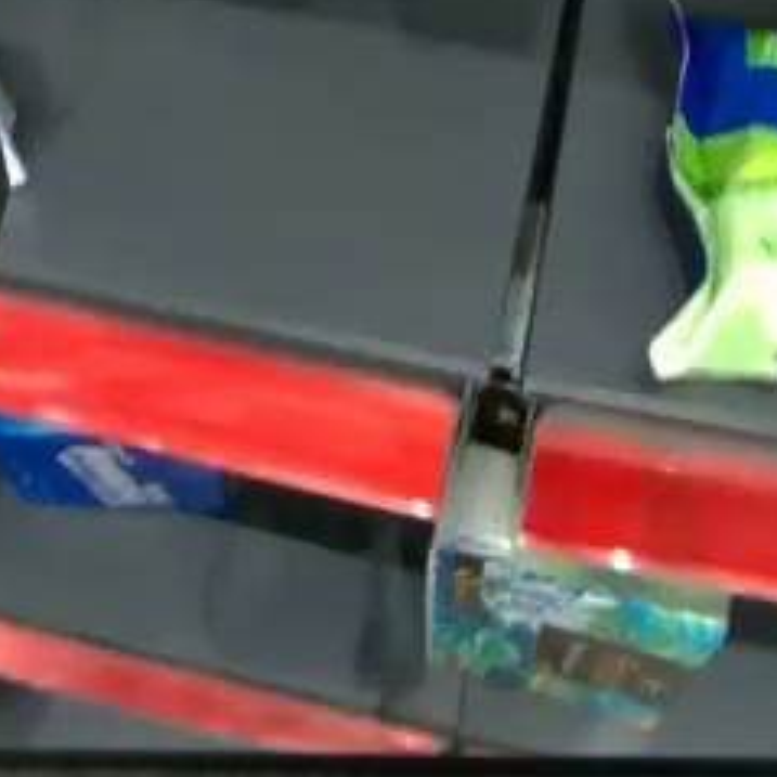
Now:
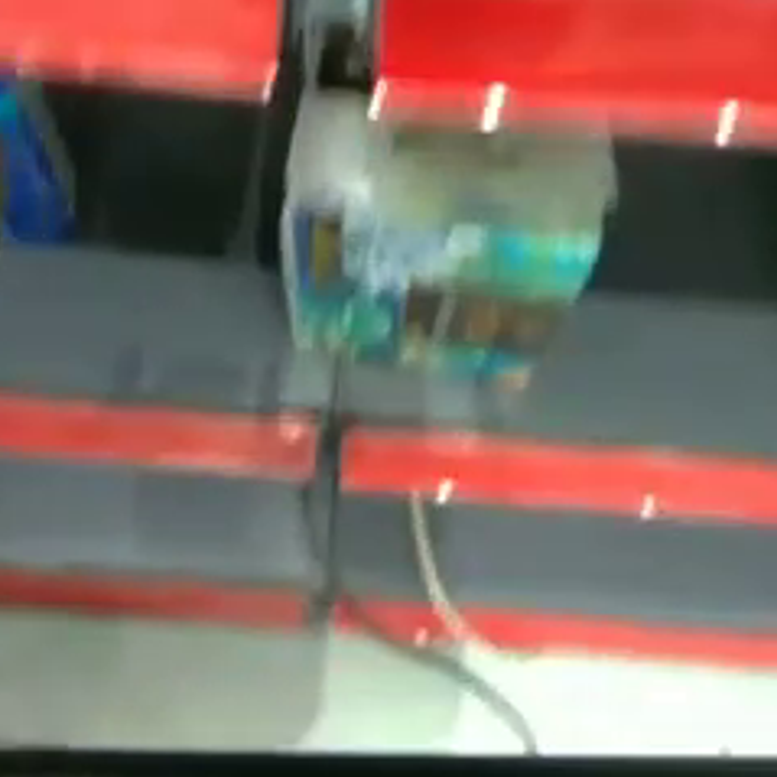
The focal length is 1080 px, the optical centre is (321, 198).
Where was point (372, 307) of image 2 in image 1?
[504, 635]
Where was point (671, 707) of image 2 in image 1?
out of view
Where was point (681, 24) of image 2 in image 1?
out of view
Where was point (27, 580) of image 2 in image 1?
out of view
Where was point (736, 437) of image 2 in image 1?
out of view
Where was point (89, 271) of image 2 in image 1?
[240, 548]
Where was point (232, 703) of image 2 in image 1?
out of view
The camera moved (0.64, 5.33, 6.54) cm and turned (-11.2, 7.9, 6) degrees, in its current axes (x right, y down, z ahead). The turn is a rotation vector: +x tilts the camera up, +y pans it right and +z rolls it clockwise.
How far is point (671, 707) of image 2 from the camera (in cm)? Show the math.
Match in image 1: out of view, so can't triangulate
Estimated depth ≈ 97.3 cm
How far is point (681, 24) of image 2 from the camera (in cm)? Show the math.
Match in image 1: out of view, so can't triangulate
Estimated depth ≈ 24.4 cm
